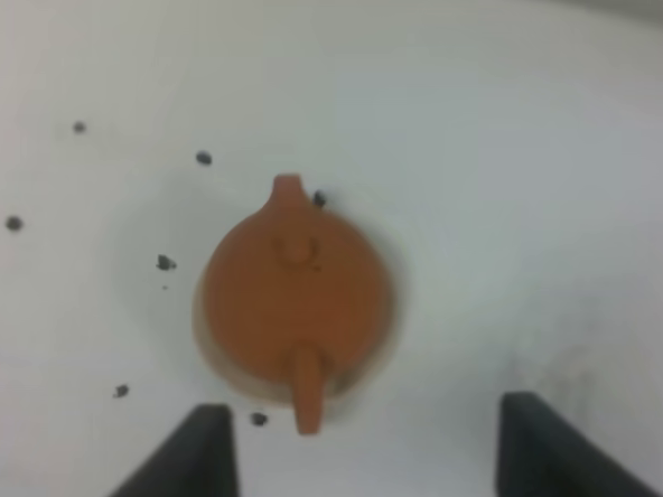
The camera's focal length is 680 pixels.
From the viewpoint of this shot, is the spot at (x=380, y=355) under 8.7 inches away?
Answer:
No
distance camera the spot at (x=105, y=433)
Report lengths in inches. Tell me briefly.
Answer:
Somewhere near 13.3 inches.
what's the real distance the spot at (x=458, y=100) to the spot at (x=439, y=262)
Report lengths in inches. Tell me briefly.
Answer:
That's roughly 4.7 inches.
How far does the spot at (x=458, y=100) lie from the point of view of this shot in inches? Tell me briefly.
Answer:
The camera is 17.4 inches from the spot at (x=458, y=100).
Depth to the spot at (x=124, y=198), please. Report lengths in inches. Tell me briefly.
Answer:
Roughly 15.5 inches from the viewpoint.
